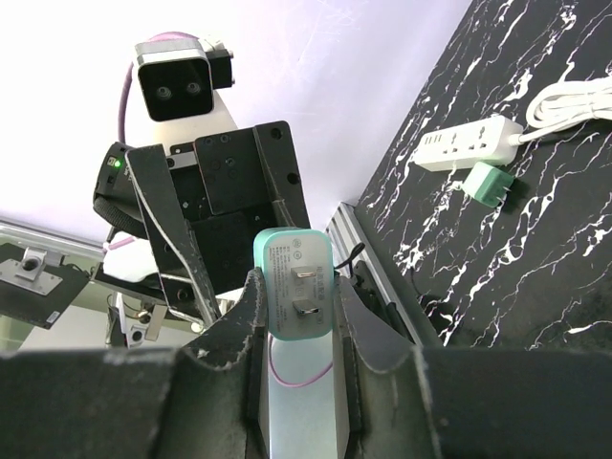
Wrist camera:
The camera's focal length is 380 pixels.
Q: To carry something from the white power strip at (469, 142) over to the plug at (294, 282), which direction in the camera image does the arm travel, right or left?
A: left
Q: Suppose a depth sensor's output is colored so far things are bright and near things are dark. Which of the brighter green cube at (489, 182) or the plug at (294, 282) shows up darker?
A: the plug
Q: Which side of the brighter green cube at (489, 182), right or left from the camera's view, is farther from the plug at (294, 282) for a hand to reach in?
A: right
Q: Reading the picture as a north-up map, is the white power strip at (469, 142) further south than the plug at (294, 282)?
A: no
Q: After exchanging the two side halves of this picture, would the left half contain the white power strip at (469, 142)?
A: yes
